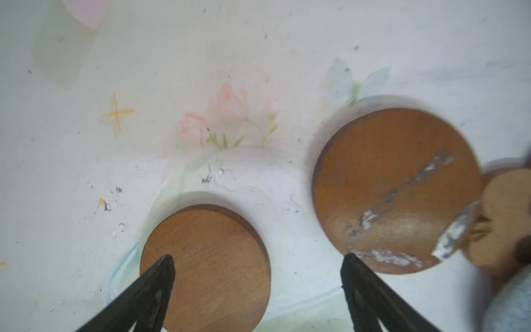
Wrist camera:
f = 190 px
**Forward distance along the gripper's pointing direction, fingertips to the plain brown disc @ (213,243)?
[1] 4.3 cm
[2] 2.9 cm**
1

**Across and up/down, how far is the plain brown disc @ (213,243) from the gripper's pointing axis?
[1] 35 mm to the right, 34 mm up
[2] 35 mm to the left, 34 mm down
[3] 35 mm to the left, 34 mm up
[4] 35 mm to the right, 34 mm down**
2

